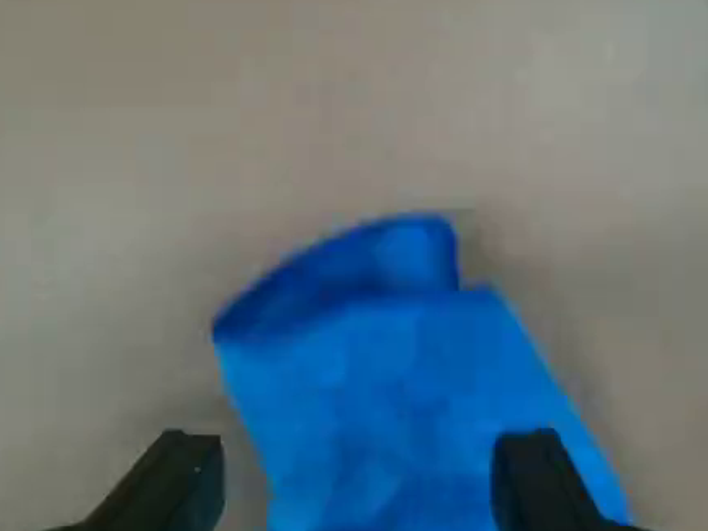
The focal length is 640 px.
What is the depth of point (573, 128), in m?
0.238
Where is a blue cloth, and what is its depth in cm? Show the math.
Position in the image: (376, 378)
Edge pixels: (270, 528), (538, 356)
Apparent size = √((538 - 270)² + (528 - 356)²) = 318 px
True size ≈ 11.4 cm
Depth = focal length × true size / apparent size = 640 × 11.4 / 318 = 22.9 cm
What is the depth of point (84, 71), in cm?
24.5
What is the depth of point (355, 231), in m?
0.230
